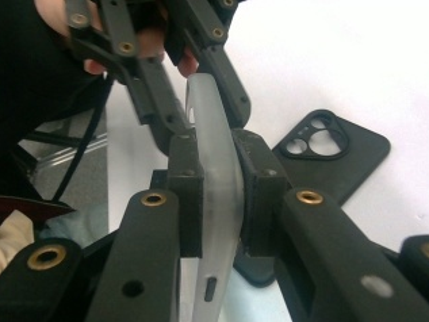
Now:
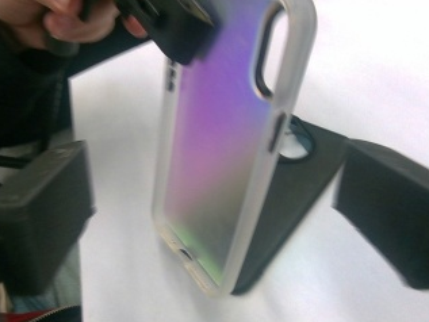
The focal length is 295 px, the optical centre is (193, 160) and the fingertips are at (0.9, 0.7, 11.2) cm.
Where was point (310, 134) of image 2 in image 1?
[345, 132]
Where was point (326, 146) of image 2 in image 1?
[362, 145]
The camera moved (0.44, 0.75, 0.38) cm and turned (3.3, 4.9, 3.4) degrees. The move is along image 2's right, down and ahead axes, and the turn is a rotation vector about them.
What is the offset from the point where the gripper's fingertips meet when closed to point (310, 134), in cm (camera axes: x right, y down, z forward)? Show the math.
Match in image 1: (345, 132)
Lens distortion: small
With the camera's turn undone = (345, 132) rotated by (-3.3, -4.9, -3.4) degrees = (312, 142)
Parallax in y = 142 - 134 = 8 px, too small to triangulate
Depth by eye ~ 26.3 cm
Right of the camera = (x - centre x) * depth / focal length = (310 - 193) * 26.3 / 295 = 10.4 cm
Down from the camera = (y - centre y) * depth / focal length = (134 - 160) * 26.3 / 295 = -2.3 cm
Offset = (right, down, depth) - fingertips = (10.4, -2.3, 26.3) - (0.9, 0.7, 11.2) = (9.5, -3.0, 15.1) cm
Between the fingers? no
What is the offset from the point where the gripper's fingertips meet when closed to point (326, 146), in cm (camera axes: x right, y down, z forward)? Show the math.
Match in image 1: (362, 145)
Lens distortion: small
With the camera's turn undone = (362, 145) rotated by (-3.3, -4.9, -3.4) degrees = (329, 153)
Parallax in y = 153 - 146 = 7 px, too small to triangulate
Depth by eye ~ 25.0 cm
Right of the camera = (x - centre x) * depth / focal length = (326 - 193) * 25.0 / 295 = 11.3 cm
Down from the camera = (y - centre y) * depth / focal length = (146 - 160) * 25.0 / 295 = -1.2 cm
Offset = (right, down, depth) - fingertips = (11.3, -1.2, 25.0) - (0.9, 0.7, 11.2) = (10.4, -1.9, 13.8) cm
Between the fingers? no
